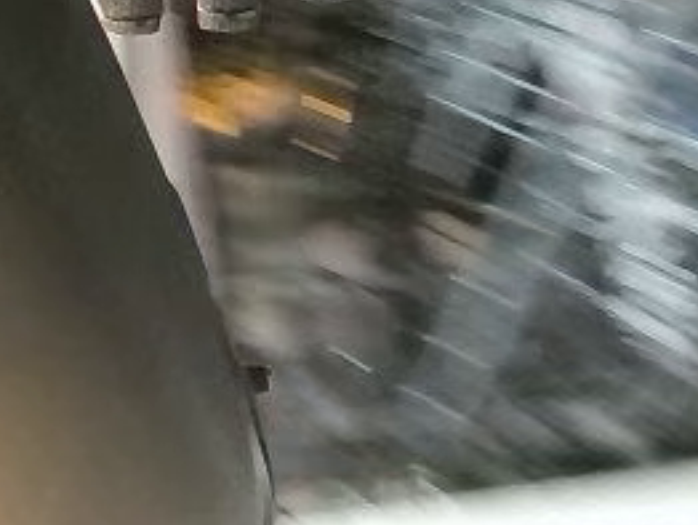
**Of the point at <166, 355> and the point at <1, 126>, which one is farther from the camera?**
The point at <166, 355>

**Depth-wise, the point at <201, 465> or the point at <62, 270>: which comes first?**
The point at <62, 270>

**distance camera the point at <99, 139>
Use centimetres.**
6.6 cm

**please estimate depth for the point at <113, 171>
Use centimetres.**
6.9 cm

